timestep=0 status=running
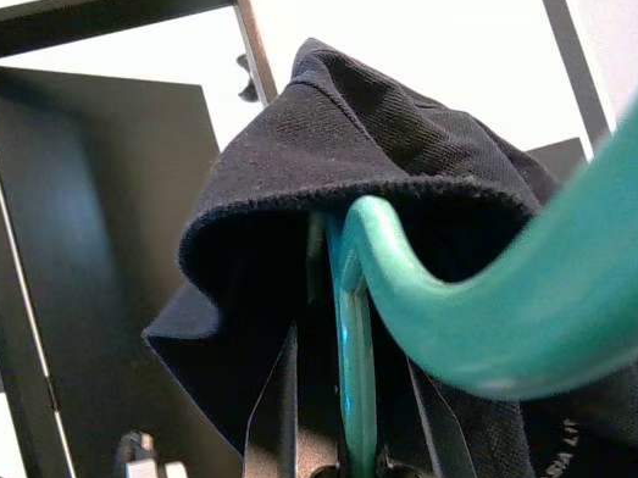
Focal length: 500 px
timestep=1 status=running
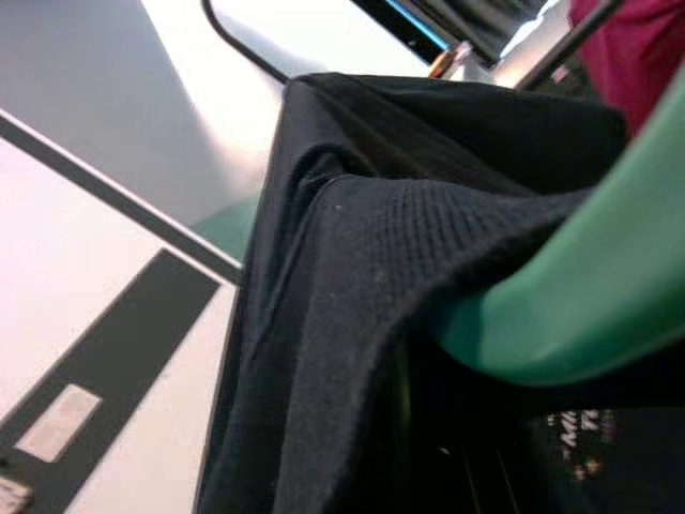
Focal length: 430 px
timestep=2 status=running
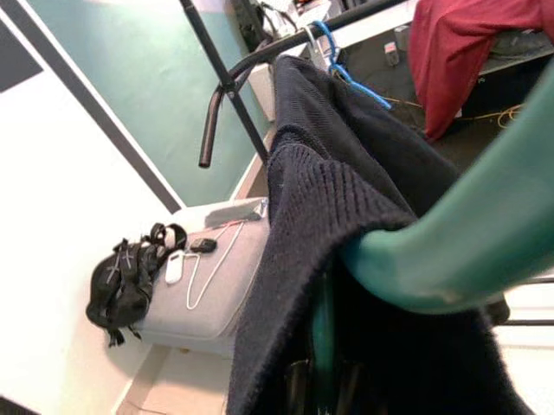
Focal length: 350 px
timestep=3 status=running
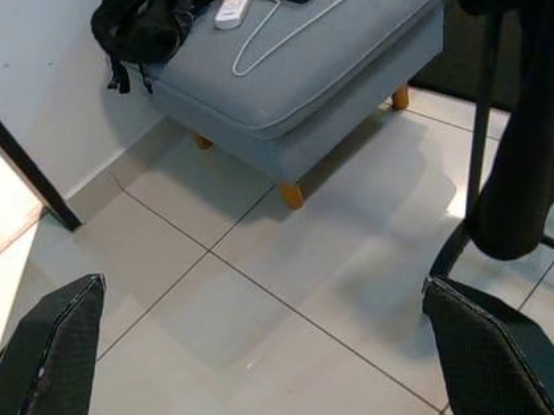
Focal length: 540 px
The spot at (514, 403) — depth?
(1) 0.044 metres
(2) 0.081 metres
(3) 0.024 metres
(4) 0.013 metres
2
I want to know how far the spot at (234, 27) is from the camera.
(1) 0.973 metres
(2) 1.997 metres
1
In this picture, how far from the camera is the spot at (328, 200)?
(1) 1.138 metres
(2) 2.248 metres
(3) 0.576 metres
1
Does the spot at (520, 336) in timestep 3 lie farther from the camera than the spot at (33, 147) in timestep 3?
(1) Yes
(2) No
2
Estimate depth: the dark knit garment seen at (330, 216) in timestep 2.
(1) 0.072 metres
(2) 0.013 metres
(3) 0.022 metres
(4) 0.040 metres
1
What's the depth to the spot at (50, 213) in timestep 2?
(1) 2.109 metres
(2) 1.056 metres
2
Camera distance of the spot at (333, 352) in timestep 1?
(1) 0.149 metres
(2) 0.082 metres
2
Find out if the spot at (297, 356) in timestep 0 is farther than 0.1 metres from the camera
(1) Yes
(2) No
2
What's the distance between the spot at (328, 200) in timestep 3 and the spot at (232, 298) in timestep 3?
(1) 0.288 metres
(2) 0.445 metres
1
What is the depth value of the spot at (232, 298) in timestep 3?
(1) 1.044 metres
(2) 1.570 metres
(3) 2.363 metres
1
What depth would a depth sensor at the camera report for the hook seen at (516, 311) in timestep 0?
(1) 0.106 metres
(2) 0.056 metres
2
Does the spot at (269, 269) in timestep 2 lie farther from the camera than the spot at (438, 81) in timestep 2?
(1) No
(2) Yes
1
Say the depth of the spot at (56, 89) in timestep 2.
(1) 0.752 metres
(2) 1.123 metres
2
